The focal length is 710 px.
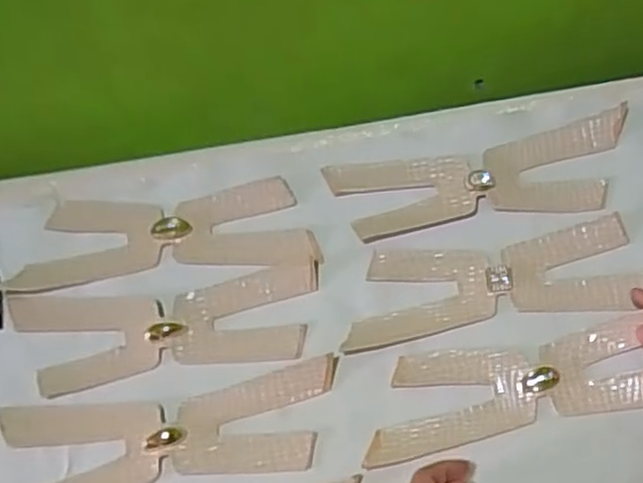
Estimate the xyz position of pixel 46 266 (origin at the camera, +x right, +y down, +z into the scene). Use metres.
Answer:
(-0.205, 0.023, 0.607)

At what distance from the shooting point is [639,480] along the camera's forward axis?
0.43 meters

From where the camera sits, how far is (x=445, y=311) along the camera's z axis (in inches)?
20.40

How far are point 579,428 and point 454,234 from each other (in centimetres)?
17.7

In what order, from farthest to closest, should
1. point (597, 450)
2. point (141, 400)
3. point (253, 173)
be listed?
point (253, 173)
point (141, 400)
point (597, 450)

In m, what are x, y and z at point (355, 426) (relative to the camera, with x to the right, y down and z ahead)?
(0.025, 0.130, 0.495)

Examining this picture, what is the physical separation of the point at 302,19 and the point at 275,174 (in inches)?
4.78

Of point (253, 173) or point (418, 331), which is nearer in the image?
point (418, 331)

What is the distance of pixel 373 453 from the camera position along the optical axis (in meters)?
0.48

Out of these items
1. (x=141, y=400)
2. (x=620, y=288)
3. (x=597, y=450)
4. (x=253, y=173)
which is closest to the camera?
(x=597, y=450)

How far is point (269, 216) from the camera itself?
58.7 centimetres

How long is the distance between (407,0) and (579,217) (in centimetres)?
21.6

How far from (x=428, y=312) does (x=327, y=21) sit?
24.6cm

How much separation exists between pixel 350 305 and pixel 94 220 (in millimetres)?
221

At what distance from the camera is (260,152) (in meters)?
0.62

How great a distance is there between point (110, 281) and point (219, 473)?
0.18 meters

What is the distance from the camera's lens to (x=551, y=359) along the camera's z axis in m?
0.48

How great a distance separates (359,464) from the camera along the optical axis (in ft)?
1.58

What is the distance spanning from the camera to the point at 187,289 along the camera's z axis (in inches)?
22.58

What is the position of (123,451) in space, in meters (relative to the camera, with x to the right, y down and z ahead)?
(-0.135, 0.149, 0.528)

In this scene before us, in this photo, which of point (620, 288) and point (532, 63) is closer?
point (620, 288)

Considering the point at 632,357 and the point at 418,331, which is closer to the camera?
the point at 632,357

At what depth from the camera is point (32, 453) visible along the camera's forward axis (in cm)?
54.1
